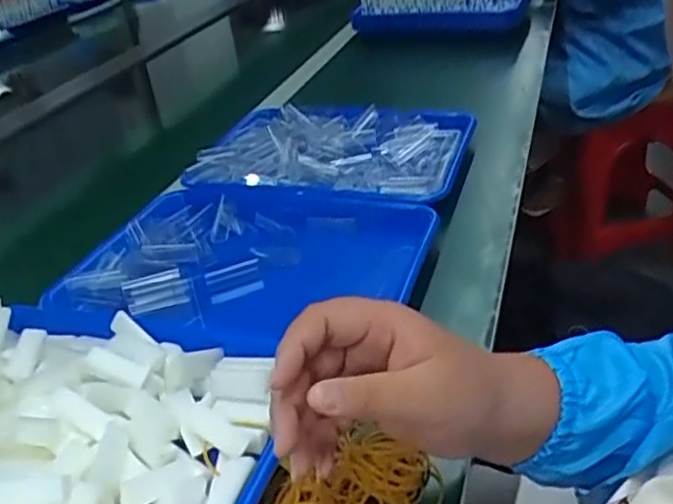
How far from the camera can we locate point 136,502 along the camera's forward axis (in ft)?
1.301

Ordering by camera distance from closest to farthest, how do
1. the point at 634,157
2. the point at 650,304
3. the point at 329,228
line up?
the point at 329,228
the point at 650,304
the point at 634,157

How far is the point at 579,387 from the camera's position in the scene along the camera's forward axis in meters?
0.376

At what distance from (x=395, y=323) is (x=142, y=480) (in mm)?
195

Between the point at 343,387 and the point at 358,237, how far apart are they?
0.352 metres

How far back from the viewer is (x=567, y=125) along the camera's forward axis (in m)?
1.666

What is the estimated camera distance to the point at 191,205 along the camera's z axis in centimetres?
73.3

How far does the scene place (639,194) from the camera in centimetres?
183.9

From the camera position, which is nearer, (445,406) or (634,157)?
(445,406)

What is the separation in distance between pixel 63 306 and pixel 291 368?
34.5 cm

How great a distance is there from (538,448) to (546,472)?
0.91 inches

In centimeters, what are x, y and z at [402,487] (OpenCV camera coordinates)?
(4.2, 14.7, 40.3)

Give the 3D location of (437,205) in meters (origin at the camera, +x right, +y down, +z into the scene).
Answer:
(0.108, -0.049, 0.686)

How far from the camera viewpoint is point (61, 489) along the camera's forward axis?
1.220 feet

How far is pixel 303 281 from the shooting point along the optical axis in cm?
64.9

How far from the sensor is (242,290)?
63.3 centimetres

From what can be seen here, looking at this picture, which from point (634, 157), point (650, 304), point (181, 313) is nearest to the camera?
point (181, 313)

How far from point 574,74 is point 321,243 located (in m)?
0.924

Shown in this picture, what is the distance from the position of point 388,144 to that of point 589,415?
489mm

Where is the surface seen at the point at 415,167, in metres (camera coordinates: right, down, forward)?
(0.092, -0.099, 0.750)

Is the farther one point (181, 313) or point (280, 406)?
point (181, 313)

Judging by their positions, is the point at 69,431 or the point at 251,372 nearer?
the point at 69,431

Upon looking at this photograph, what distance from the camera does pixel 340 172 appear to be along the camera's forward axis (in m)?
0.757
